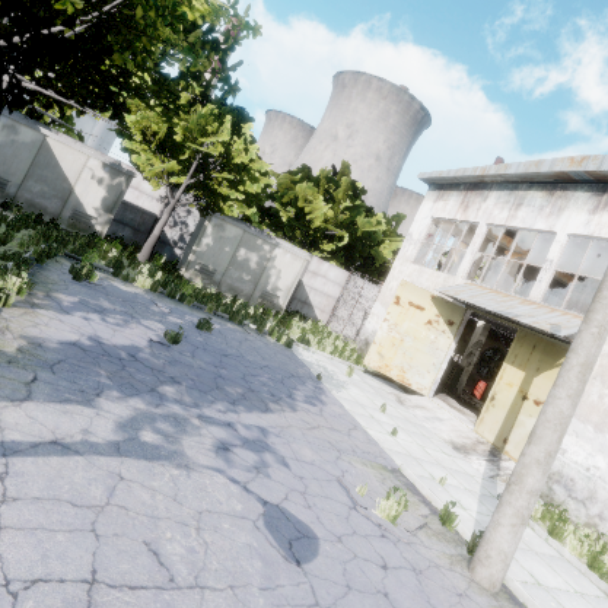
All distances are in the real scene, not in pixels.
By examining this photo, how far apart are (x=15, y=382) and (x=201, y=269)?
1552 cm

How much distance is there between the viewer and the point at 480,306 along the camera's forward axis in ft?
51.8

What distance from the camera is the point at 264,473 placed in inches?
299

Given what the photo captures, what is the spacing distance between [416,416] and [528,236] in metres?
15.0

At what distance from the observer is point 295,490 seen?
7503 mm

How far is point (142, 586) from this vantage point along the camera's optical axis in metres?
4.52

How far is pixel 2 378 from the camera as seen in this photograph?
6709 millimetres

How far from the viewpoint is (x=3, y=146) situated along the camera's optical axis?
18.3 meters

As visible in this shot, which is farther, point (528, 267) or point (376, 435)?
point (528, 267)

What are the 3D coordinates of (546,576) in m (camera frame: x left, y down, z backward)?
(-4.31, 4.76, -8.73)

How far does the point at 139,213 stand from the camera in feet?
78.8

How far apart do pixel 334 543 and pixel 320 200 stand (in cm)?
2228

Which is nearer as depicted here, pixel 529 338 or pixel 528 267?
pixel 529 338

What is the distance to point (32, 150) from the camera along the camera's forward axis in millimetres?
18601

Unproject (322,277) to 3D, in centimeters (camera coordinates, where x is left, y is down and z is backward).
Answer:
(-119, -172, -2831)

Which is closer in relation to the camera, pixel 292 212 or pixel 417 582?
pixel 417 582

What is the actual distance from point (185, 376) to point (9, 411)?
13.5 feet

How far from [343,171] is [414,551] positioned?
23614 mm

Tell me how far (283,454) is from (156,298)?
893 cm

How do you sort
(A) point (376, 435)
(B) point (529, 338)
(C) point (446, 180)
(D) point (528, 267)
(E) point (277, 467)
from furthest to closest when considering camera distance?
(D) point (528, 267)
(C) point (446, 180)
(B) point (529, 338)
(A) point (376, 435)
(E) point (277, 467)

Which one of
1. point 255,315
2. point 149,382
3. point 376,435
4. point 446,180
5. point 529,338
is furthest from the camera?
point 446,180

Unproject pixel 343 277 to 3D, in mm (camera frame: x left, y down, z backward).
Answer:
(-2477, -1749, -28765)

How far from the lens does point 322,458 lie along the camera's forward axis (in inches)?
362
